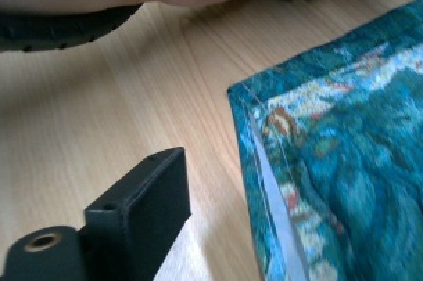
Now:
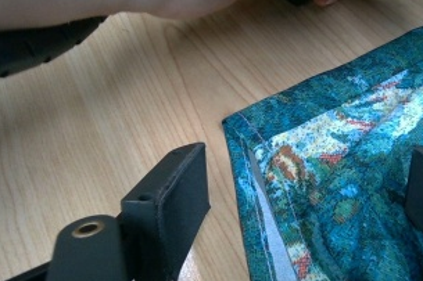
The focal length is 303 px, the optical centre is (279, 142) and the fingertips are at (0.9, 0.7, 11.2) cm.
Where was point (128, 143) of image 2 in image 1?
[150, 110]
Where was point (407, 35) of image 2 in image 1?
[389, 12]
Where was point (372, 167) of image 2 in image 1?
[350, 113]
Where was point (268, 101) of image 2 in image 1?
[265, 72]
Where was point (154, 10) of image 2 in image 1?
out of view
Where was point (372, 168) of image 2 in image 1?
[350, 113]
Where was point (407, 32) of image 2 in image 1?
[389, 10]
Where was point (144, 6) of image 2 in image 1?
out of view
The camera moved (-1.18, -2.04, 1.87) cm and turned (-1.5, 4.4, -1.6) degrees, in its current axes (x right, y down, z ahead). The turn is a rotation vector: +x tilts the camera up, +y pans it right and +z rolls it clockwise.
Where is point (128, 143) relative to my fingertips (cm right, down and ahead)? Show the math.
Same point in image 1: (150, 110)
Lens distortion: small
Corrected for the turn = (150, 110) rotated by (1.5, -4.4, 1.6) degrees = (122, 97)
Shift in y = 97 - 143 = -46 px
Pixels from centre = 97 - 142 = -45 px
Depth = (focal length * move down - pixels from centre * move ahead) / shift = (303 * (-2.04) - (-45) * 1.87) / (-46) = (-618.12 - (-84.15)) / (-46) = -533.97 / (-46) = 11.6 cm
Right of the camera = (x - centre x) * depth / focal length = (128 - 279) * 11.6 / 303 = -5.8 cm
Down from the camera = (y - centre y) * depth / focal length = (143 - 142) * 11.6 / 303 = 0.0 cm
Offset = (right, down, depth) - fingertips = (-5.8, 0.0, 11.6) - (0.9, 0.7, 11.2) = (-6.7, -0.7, 0.4) cm
If I closed now, would that point be between the fingertips? no
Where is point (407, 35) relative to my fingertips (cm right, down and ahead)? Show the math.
Same point in image 1: (389, 12)
Lens distortion: small
Corrected for the turn = (389, 12) rotated by (1.5, -4.4, 1.6) degrees = (368, 9)
Shift in x = 368 - 407 = -39 px
Pixels from centre = 368 - 279 = 89 px
Depth = (focal length * move right - pixels from centre * move ahead) / shift = (303 * (-1.18) - 89 * 1.87) / (-39) = (-357.54 - 166.43) / (-39) = -523.97 / (-39) = 13.4 cm
Right of the camera = (x - centre x) * depth / focal length = (407 - 279) * 13.4 / 303 = 5.7 cm
Down from the camera = (y - centre y) * depth / focal length = (35 - 142) * 13.4 / 303 = -4.7 cm
Offset = (right, down, depth) - fingertips = (5.7, -4.7, 13.4) - (0.9, 0.7, 11.2) = (4.8, -5.4, 2.2) cm
If I closed now, would that point be between the fingertips? no
